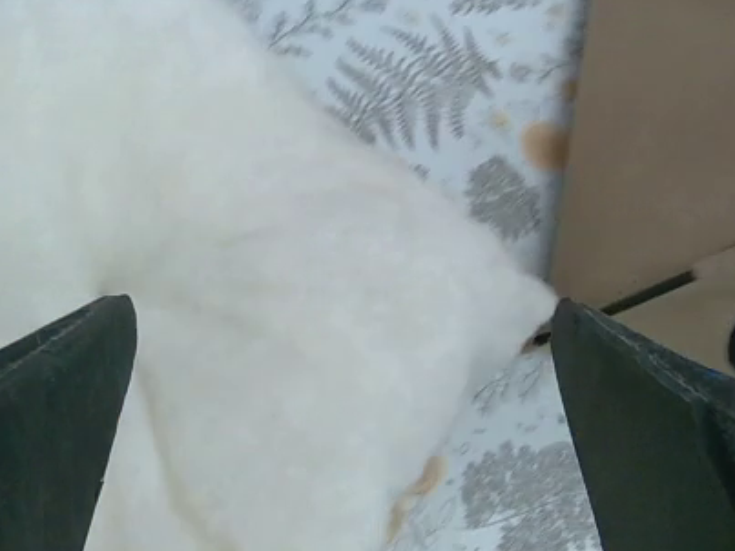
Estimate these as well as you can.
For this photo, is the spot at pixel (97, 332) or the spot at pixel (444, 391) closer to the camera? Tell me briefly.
The spot at pixel (97, 332), I think.
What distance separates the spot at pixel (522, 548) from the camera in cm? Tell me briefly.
Around 44.9 cm.
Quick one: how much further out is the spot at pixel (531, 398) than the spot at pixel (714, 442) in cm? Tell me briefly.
My estimate is 38.7 cm.
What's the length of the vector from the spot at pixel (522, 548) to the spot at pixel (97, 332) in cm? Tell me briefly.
About 38.5 cm, straight-line.
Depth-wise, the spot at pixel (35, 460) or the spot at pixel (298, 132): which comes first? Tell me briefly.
The spot at pixel (35, 460) is closer to the camera.
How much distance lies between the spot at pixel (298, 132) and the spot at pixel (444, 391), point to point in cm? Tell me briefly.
Just about 14.7 cm.
